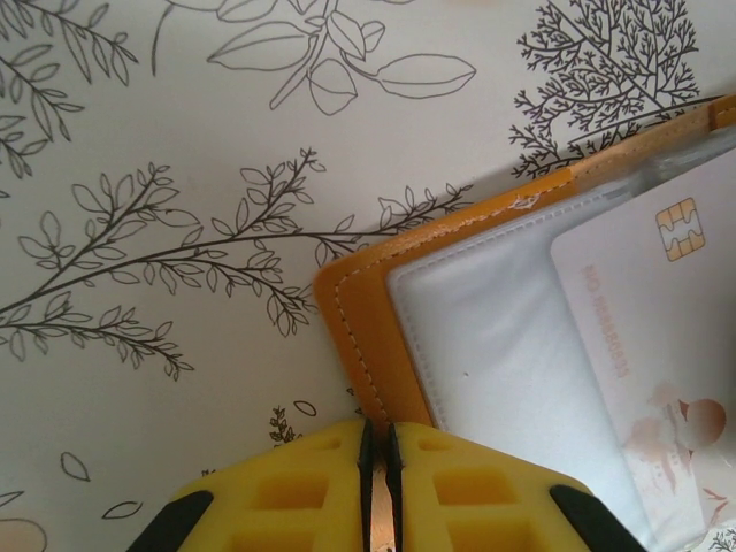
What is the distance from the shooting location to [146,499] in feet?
0.281

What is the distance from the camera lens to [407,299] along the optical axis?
0.293 feet

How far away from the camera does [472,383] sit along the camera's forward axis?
94 millimetres

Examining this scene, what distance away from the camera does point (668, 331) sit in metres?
0.101

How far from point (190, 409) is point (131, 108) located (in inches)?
2.17

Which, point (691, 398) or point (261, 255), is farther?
point (691, 398)

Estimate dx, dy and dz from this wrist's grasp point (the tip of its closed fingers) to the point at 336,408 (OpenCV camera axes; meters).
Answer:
(-0.009, -0.007, -0.001)

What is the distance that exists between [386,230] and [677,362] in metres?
0.075

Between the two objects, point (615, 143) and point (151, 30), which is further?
point (615, 143)

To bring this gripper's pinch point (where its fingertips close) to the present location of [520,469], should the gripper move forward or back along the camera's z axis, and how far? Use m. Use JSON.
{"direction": "back", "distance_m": 0.026}

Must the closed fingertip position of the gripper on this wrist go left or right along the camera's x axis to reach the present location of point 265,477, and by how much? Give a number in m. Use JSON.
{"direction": "left", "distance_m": 0.018}

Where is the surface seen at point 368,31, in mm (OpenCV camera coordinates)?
(-1, -46, 83)

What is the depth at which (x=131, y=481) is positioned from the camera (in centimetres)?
8.4

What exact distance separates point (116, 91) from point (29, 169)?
0.063 ft

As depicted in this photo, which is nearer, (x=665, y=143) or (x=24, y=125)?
(x=24, y=125)

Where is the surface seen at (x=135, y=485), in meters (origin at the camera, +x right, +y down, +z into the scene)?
(-0.045, 0.040, 0.085)

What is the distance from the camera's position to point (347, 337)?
89 mm

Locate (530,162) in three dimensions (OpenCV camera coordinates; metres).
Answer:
(0.034, -0.024, 0.096)

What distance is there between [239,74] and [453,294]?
57mm

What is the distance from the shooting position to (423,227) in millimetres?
89

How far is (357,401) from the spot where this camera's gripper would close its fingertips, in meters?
0.010

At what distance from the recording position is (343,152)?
0.085 metres

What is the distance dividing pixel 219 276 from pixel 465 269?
4.8cm

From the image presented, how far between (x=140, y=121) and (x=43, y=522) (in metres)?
0.075

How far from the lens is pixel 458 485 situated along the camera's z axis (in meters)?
0.069
